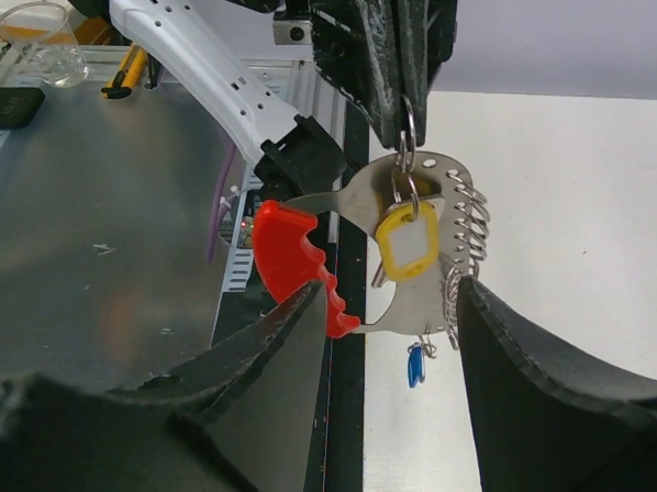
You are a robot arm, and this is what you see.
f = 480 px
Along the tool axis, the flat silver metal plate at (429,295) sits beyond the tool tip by 0.010 metres.
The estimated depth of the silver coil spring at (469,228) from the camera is 0.162 metres.
